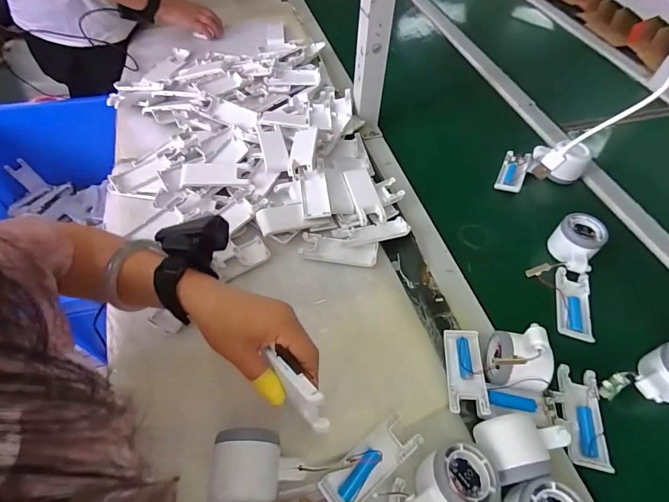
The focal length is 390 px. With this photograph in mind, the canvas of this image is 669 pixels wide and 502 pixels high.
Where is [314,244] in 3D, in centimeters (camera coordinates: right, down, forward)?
(-2.8, -0.9, 54.2)

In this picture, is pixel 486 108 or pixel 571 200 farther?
pixel 486 108

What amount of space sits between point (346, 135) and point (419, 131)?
0.843 ft

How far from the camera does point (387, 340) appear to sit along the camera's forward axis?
0.47 meters

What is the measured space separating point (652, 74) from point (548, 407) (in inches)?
33.70

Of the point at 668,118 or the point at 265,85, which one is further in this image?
the point at 668,118

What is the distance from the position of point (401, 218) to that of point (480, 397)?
25.9 cm

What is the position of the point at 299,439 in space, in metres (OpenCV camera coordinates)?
(-0.041, 0.225, 0.466)

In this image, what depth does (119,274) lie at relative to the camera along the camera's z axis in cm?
37.1

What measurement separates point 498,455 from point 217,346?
0.27 m

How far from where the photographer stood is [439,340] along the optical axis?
1.541 ft

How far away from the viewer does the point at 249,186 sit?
54.7 cm

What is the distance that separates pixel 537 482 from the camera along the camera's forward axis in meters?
0.34

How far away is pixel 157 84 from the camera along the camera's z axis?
69.3 cm

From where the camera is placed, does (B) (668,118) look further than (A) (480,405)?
Yes

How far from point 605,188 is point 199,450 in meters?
0.72

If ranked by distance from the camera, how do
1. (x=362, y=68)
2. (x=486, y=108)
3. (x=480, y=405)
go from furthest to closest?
(x=486, y=108) > (x=362, y=68) > (x=480, y=405)

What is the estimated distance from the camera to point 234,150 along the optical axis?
579 mm

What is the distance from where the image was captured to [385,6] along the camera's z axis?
0.55 metres

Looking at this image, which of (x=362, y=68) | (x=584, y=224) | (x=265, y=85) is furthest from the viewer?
(x=265, y=85)

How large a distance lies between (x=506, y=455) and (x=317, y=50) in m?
0.80

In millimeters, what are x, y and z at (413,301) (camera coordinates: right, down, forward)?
(102, 65, 499)

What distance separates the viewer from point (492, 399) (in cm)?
42.1
